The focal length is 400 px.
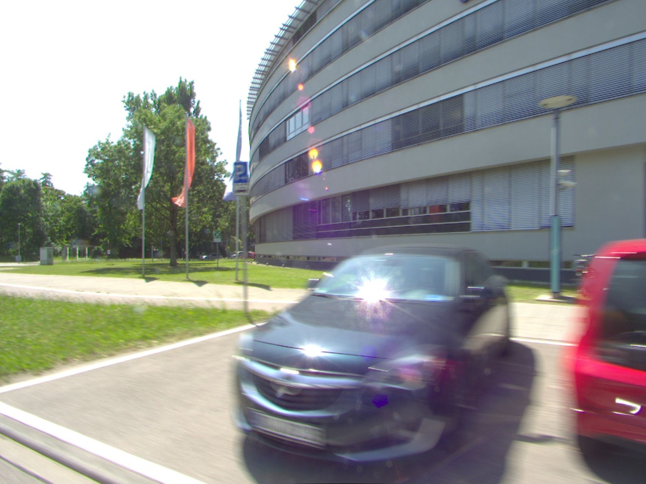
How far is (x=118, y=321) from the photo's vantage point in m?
7.47

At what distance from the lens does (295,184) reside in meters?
29.7

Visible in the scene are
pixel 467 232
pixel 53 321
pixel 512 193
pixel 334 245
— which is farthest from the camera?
pixel 334 245

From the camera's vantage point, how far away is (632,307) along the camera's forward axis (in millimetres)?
2303

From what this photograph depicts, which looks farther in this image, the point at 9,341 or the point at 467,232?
the point at 467,232

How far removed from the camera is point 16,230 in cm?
6255

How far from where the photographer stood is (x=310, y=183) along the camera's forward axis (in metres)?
27.6

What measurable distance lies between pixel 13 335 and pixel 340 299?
5907mm

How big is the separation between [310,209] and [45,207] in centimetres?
5588

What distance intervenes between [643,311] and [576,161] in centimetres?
1481

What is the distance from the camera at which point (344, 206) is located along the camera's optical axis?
2586 cm

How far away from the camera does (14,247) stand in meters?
62.8

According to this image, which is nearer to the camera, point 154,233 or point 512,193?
point 512,193

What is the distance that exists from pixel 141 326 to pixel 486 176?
49.9 feet

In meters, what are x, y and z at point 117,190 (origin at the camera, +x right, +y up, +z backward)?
(-13.47, 3.22, -26.71)

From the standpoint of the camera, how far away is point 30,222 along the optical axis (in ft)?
207

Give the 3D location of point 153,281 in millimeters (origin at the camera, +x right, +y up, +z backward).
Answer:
(-7022, -1585, -16800)

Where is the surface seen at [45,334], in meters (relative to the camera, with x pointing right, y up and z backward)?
(-4.42, -1.42, -6.49)

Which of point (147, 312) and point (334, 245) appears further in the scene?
point (334, 245)

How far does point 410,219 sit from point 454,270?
17.2 meters

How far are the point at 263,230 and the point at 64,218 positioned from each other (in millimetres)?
50953

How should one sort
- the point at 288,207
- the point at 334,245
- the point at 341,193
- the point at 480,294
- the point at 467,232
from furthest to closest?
the point at 288,207
the point at 334,245
the point at 341,193
the point at 467,232
the point at 480,294

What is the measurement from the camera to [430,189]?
64.0 feet
